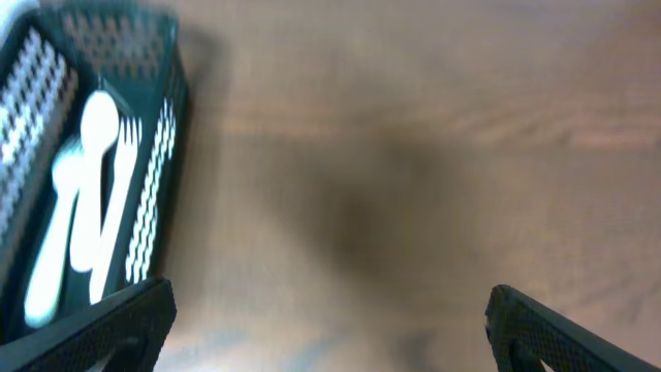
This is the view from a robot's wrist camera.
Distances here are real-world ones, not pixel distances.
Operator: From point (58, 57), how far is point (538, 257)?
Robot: 18.6 inches
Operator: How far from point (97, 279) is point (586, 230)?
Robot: 17.0 inches
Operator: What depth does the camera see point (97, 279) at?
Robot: 10.4 inches
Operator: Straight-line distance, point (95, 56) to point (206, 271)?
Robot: 9.2 inches
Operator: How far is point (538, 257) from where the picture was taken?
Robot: 11.9 inches
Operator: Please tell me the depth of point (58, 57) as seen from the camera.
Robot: 11.9 inches
